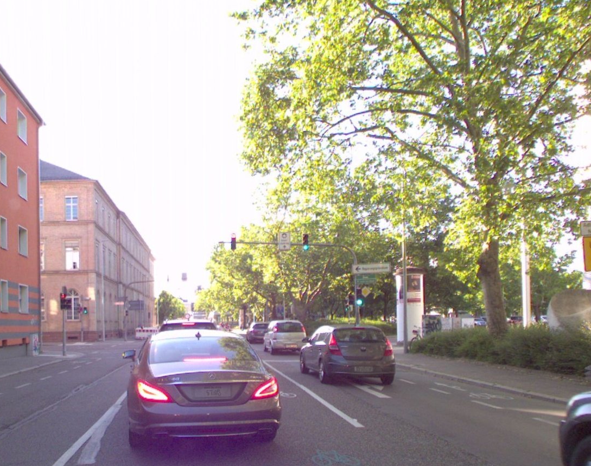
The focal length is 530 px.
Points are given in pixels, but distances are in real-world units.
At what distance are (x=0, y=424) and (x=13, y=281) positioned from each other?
54.5 ft

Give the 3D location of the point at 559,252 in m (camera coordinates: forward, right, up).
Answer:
(19.92, 8.59, -0.83)

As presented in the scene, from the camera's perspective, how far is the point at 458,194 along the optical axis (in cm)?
1817

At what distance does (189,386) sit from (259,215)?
4304 centimetres

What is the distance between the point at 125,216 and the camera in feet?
187

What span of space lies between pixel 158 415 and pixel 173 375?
1.52 feet

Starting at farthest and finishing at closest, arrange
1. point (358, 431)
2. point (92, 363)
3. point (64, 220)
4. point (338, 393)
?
point (64, 220) > point (92, 363) > point (338, 393) > point (358, 431)

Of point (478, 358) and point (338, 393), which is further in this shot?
point (478, 358)

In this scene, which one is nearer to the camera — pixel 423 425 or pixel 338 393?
pixel 423 425

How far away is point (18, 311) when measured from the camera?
22.1 m

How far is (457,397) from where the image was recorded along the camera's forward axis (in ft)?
35.9

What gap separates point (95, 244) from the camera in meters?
42.8

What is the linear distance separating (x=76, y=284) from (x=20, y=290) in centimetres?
1909

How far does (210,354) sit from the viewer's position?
7422mm

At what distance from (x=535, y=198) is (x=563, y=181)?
4.51ft

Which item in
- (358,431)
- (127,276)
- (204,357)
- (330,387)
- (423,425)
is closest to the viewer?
(204,357)

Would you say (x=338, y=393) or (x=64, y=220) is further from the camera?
(x=64, y=220)

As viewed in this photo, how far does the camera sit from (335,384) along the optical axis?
1259cm

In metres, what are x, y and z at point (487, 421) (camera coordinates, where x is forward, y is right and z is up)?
(8.32, 2.83, -2.84)

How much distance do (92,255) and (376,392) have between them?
36.3m

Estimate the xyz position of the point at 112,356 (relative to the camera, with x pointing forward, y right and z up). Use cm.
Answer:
(2367, -886, -577)

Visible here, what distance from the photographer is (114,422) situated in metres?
7.44

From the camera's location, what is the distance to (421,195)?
21289 mm
